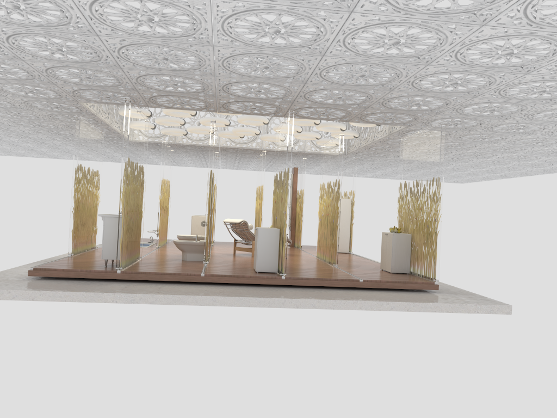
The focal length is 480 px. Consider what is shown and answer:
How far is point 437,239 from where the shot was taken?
25.9 feet

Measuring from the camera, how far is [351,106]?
310 inches

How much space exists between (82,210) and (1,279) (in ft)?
8.69

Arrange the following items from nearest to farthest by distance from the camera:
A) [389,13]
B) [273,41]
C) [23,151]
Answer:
[389,13]
[273,41]
[23,151]

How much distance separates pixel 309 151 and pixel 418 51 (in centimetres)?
892

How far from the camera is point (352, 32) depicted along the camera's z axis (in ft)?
15.6

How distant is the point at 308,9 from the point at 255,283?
4.36 meters

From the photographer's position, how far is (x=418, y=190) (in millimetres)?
8615

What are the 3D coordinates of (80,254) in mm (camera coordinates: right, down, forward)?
(-3778, 878, 9217)

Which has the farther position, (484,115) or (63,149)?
(63,149)

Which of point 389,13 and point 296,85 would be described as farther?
point 296,85

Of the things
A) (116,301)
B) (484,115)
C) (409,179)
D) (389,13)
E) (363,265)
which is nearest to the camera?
(389,13)

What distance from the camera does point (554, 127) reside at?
8.74m

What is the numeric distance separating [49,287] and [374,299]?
4474 millimetres

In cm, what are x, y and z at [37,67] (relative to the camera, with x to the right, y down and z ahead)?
(-327, -192, 655)

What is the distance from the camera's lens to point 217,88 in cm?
720

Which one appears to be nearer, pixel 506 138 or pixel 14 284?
pixel 14 284

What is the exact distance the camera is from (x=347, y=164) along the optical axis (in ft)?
45.1

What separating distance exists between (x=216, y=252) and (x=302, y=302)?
4.94 meters

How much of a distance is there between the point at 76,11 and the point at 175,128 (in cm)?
913

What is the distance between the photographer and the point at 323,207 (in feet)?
34.8

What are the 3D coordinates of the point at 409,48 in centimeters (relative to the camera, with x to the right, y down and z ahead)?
(138, -169, 508)

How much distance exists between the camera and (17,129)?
40.4 ft
